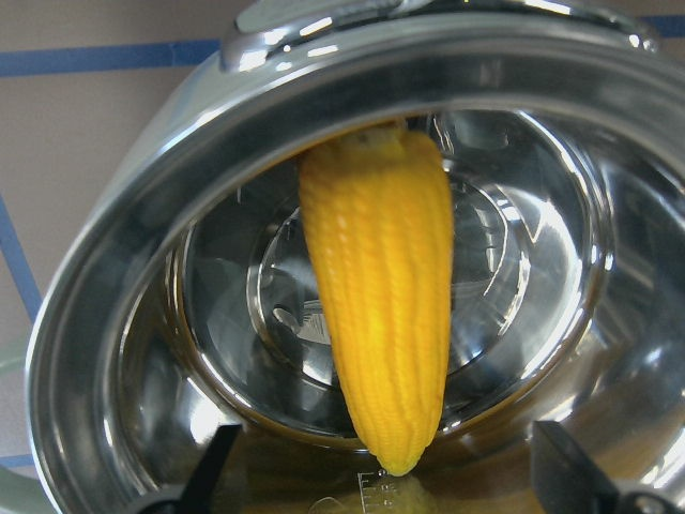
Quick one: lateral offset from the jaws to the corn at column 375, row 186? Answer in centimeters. left: 0.3 centimetres
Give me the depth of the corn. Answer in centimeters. 14.9 centimetres
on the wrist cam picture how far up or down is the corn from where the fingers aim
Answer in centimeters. up: 8.0 centimetres
